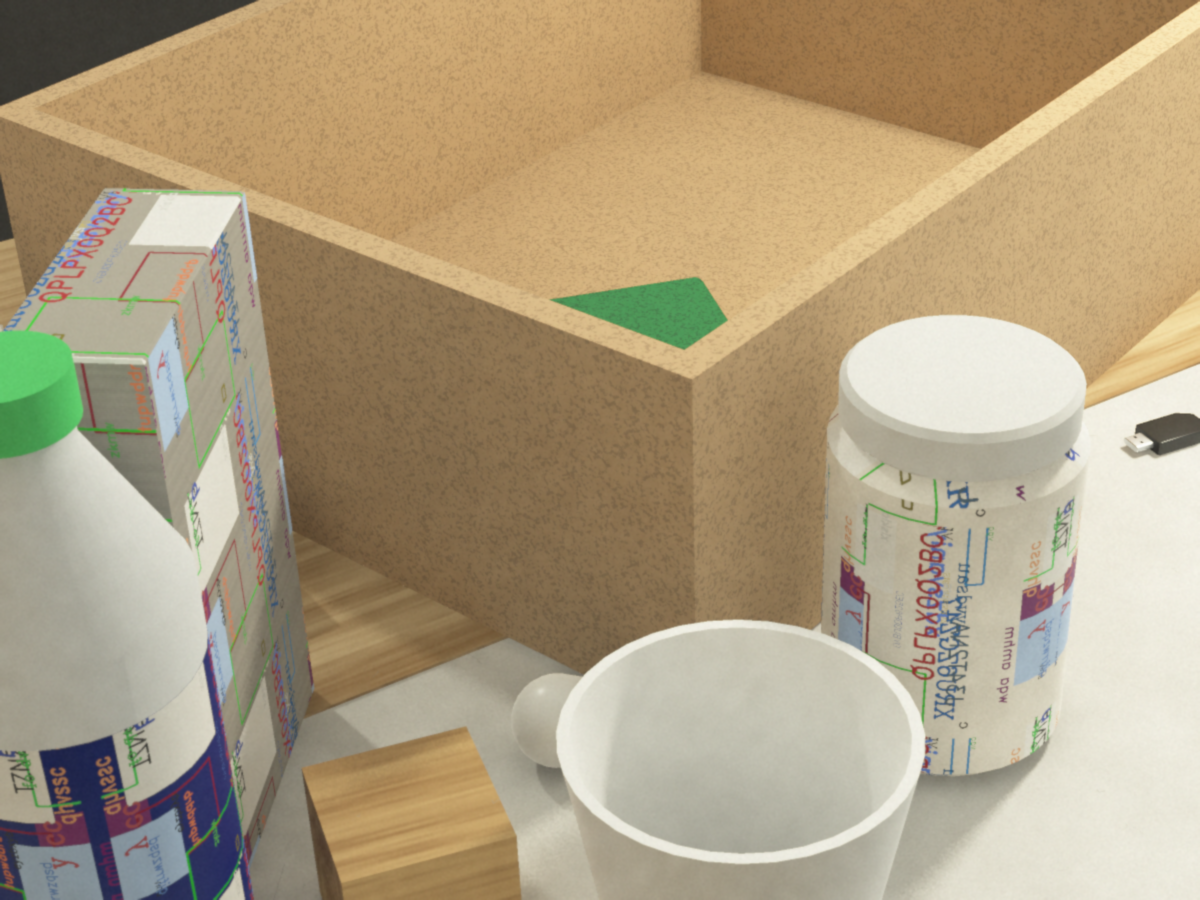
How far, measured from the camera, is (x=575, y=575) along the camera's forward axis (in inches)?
24.05

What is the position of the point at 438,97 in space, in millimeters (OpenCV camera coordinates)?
(-68, -147, 866)

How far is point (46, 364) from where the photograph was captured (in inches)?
16.79

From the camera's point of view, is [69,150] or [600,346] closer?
[600,346]

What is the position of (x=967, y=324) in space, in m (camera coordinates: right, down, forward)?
(0.101, -0.035, 0.570)

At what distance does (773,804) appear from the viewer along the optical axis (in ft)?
1.78

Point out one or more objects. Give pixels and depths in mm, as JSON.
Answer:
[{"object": "plug", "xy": [1166, 433], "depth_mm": 724}, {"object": "jar", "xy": [959, 527], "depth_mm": 534}]

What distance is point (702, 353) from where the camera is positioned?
0.55 meters

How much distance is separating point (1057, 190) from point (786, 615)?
174 mm

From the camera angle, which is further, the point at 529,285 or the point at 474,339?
the point at 529,285

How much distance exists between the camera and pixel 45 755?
441mm

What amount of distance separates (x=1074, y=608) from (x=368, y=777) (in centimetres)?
24.3

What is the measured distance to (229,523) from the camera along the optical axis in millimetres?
534

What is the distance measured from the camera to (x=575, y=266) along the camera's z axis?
33.29 inches

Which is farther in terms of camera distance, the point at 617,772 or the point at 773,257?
the point at 773,257

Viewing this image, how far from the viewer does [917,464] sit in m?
0.53

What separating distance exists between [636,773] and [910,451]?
108 mm

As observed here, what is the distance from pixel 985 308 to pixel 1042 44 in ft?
0.84
